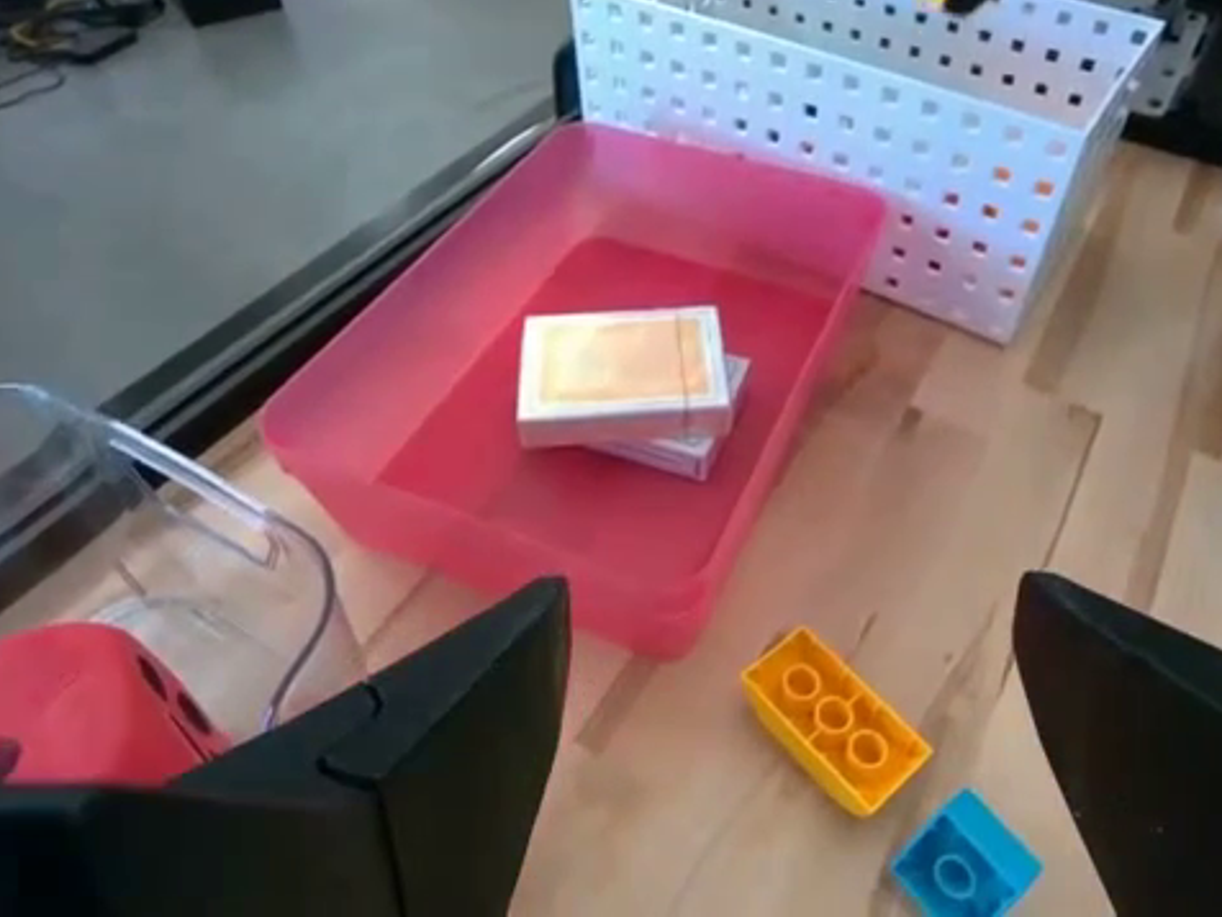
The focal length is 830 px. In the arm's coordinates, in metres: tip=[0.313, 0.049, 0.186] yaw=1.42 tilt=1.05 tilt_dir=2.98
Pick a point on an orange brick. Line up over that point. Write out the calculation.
Orange brick: at (840, 725)
Going straight down, the gripper lands: below the image
Offset right in the image ≈ 0.036 m
Offset up in the image ≈ 0.063 m
Image right, in the arm's axes = (cos(yaw), sin(yaw)) = (cos(1.42), sin(1.42)) = (0.150, 0.989)
Image up, in the arm's axes = (-sin(yaw), cos(yaw)) = (-0.989, 0.150)
Move = offset right · image right + offset up · image up = 0.036 · (0.150, 0.989) + 0.063 · (-0.989, 0.150) = (-0.057, 0.045) m
Goal = tip + move = (0.313, 0.049) + (-0.057, 0.045) = (0.256, 0.094) m
Length of the move = √((-0.057)² + 0.045²) = 0.073 m
Lined up before the move (within 0.02 m)? 0.073 ≥ 0.02, so no
